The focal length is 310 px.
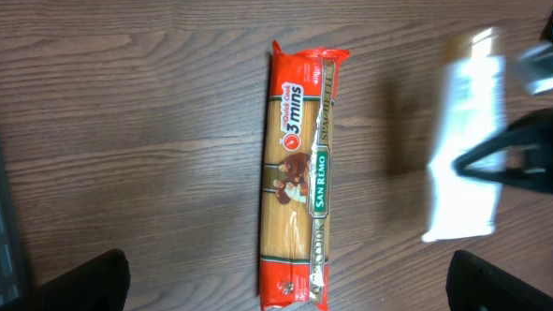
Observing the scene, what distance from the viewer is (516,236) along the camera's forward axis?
1.475ft

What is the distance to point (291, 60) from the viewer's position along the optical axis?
1.113 feet

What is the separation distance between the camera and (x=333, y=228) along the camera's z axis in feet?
1.261

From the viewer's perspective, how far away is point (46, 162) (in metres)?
0.316

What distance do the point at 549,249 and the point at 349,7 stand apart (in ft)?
1.585

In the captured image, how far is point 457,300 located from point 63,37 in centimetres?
39.8

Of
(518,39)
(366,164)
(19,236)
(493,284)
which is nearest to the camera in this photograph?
(493,284)

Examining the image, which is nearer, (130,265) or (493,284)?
(493,284)

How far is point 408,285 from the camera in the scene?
0.408 metres

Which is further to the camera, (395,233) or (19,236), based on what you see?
(395,233)

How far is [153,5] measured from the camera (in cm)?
34.1

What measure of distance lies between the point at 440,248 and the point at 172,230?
1.180 feet

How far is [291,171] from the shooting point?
1.102 feet

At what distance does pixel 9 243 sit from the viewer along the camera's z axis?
0.899 feet

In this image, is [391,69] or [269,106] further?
[391,69]

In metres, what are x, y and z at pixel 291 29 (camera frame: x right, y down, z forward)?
(0.019, -0.155, 0.375)

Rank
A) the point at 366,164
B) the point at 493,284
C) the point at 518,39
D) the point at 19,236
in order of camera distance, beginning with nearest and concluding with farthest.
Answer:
the point at 493,284, the point at 19,236, the point at 366,164, the point at 518,39

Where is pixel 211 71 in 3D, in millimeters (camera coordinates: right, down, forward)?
(-75, -97, 354)

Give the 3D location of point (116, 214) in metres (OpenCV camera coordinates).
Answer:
(-0.173, 0.064, 0.330)

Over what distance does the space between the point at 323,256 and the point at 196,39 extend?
0.284 metres

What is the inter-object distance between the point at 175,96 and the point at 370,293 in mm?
347

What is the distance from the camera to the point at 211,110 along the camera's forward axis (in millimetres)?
353

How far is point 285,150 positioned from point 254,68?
10.8 cm
